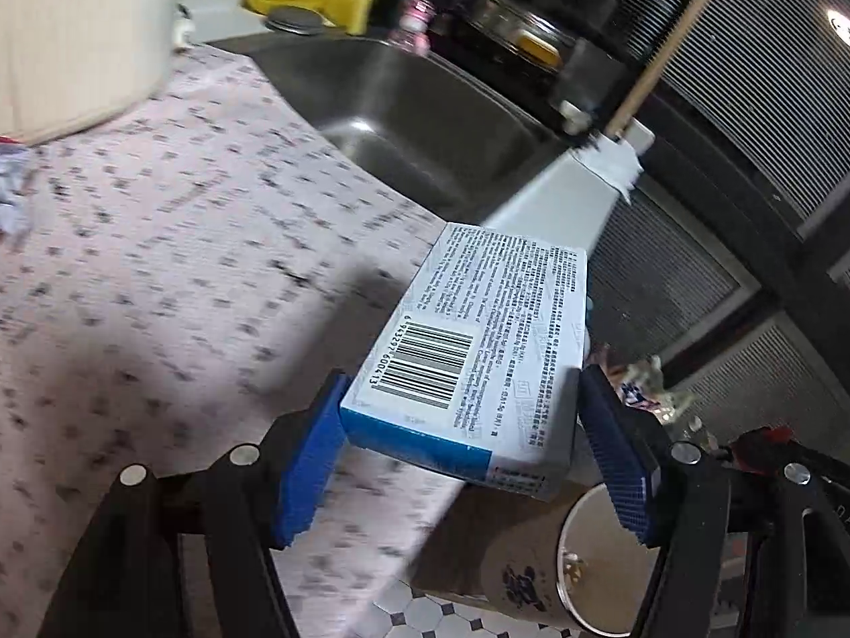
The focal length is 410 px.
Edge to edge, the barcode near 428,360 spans 2.2 centimetres.
